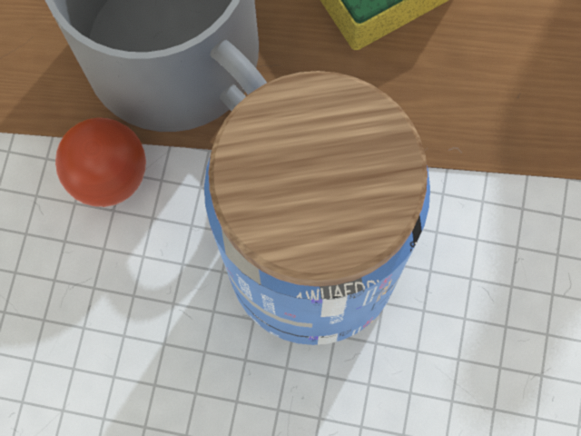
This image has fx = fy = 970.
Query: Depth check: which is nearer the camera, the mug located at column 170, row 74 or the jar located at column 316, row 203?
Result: the jar
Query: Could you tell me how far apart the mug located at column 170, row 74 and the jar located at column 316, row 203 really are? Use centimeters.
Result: ~12.8 centimetres
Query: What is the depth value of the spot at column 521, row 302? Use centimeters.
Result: ~46.9 centimetres
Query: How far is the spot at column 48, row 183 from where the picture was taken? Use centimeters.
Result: ~48.8 centimetres
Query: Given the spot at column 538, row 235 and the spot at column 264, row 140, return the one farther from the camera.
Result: the spot at column 538, row 235
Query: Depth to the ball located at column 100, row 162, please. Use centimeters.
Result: ~44.5 centimetres
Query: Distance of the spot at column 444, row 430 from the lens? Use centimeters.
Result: ~45.4 centimetres
